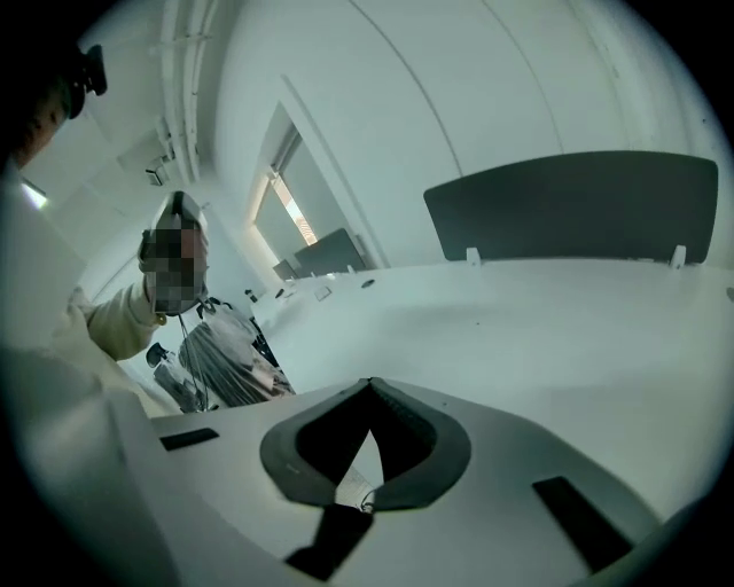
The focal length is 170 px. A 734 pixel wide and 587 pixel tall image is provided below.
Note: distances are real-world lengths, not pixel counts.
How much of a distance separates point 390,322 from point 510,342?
11.45 inches

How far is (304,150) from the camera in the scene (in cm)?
92.1

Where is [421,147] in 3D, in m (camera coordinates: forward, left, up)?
(0.442, -0.164, 0.469)

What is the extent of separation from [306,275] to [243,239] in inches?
59.30

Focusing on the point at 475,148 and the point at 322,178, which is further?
the point at 322,178

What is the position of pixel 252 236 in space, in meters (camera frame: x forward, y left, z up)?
(2.177, 1.717, 0.835)

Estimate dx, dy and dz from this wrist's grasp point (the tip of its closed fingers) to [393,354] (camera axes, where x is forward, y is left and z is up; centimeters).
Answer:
(26.6, -6.0, -8.4)

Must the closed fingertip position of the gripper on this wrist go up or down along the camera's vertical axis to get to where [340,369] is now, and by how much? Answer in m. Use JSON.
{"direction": "down", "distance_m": 0.139}

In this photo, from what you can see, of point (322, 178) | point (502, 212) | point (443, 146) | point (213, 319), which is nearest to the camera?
point (502, 212)

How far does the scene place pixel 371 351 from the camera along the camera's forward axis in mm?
413

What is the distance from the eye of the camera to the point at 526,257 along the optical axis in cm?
35.9

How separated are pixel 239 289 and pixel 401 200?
249.8cm

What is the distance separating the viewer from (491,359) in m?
0.247

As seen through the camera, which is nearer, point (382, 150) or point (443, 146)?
point (443, 146)

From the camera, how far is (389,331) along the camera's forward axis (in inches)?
17.32

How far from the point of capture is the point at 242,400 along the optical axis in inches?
24.23

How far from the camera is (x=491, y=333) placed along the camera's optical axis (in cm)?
28.7

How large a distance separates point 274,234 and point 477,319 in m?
2.293

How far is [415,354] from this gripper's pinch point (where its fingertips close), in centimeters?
26.8

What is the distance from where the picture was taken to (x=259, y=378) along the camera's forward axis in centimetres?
77.1

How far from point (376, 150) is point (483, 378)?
749 millimetres

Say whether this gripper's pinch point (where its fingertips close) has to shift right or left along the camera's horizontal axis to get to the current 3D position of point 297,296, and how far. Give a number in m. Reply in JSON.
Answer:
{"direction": "left", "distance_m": 0.513}

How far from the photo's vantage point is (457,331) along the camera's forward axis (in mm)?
332

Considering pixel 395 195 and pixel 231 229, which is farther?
pixel 231 229

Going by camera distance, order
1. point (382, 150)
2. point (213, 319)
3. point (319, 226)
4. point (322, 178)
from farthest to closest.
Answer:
point (319, 226), point (322, 178), point (213, 319), point (382, 150)

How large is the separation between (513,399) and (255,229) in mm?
2976

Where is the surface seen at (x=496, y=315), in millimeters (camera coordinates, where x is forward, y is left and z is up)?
(309, -259, -46)
